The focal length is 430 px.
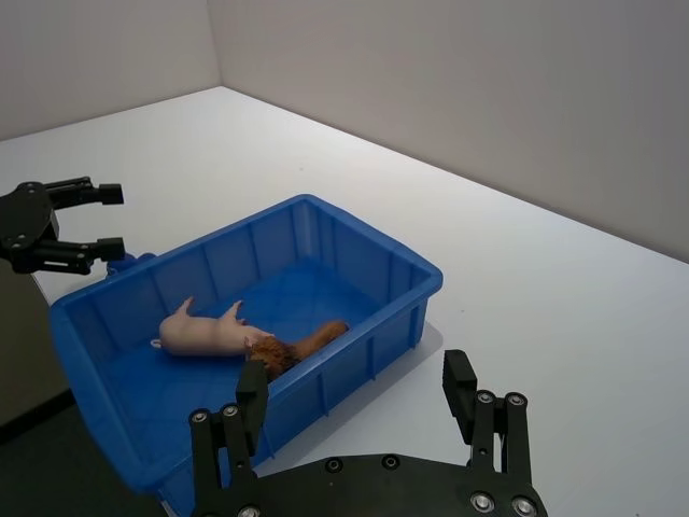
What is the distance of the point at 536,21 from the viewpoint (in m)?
0.436

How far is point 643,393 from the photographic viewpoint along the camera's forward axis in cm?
31.5

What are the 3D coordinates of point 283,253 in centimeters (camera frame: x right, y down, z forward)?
(-5.9, -0.5, 42.9)

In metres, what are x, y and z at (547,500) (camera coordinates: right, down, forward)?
(0.128, 0.150, 0.261)

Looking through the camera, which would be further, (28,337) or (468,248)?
(28,337)

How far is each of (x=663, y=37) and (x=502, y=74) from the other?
15.6 centimetres

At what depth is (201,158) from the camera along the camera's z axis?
657mm

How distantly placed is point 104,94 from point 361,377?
80.4cm

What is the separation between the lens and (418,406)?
12.38 inches

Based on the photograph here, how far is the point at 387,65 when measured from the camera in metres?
0.600

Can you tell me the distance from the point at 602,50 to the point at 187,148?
22.81 inches

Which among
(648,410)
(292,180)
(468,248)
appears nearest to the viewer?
(648,410)

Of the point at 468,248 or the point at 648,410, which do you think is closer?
the point at 648,410

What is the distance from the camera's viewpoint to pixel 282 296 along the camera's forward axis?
40.6 centimetres

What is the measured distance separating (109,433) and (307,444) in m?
0.126

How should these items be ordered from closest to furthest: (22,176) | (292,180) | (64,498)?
(292,180) < (22,176) < (64,498)

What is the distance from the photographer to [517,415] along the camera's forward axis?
0.140 meters

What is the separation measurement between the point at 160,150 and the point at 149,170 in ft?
0.230

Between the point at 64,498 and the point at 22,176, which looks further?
the point at 64,498

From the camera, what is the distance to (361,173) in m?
0.602

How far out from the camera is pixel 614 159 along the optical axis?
44.1cm

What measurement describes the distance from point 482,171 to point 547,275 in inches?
7.86

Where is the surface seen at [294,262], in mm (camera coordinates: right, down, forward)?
(-50, 3, 442)
